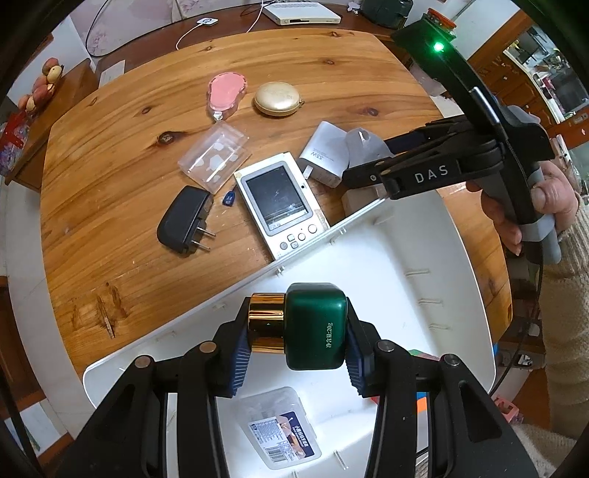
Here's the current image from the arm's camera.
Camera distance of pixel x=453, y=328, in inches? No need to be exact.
7
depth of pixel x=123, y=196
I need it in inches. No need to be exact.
7
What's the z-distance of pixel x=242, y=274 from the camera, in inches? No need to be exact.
8
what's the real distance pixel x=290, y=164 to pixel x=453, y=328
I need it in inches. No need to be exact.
9
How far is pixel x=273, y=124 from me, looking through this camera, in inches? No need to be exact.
9
